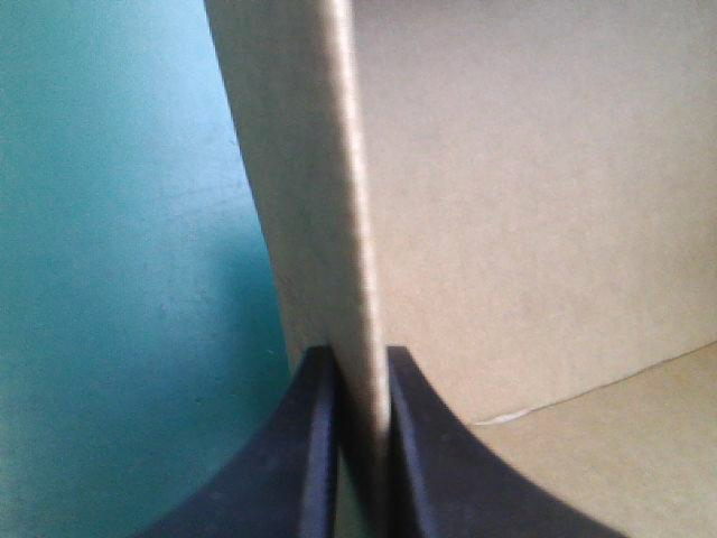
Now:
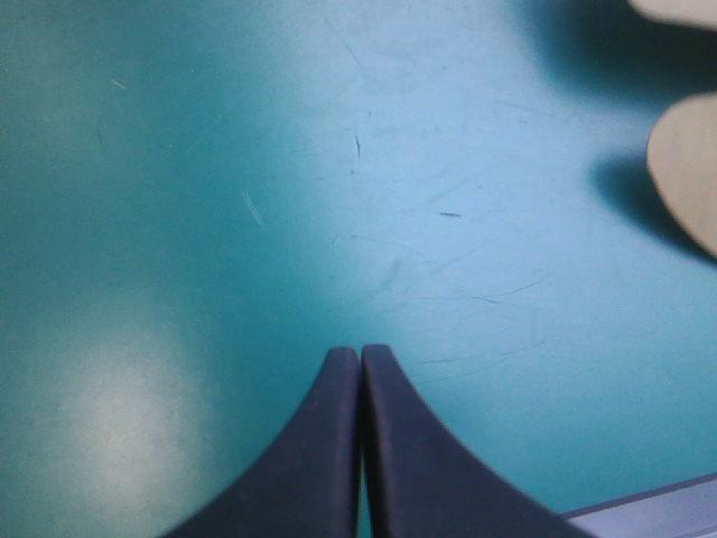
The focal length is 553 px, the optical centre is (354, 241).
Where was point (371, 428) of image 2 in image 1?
on the gripper
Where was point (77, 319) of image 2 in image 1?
out of view
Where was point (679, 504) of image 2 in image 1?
out of view
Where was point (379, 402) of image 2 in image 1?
on the gripper
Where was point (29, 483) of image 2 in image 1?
out of view
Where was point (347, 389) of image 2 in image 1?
on the gripper
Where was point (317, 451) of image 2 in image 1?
on the gripper
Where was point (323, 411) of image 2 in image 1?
on the gripper
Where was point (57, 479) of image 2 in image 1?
out of view
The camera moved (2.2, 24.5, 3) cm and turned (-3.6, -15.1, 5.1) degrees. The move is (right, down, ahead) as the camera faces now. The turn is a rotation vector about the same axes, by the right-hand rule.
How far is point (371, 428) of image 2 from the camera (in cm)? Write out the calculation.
In image 1: it moves with the camera, so can't triangulate
Estimated depth ≈ 9.1 cm
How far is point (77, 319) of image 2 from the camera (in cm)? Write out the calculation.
In image 1: out of view, so can't triangulate
Estimated depth ≈ 23.5 cm
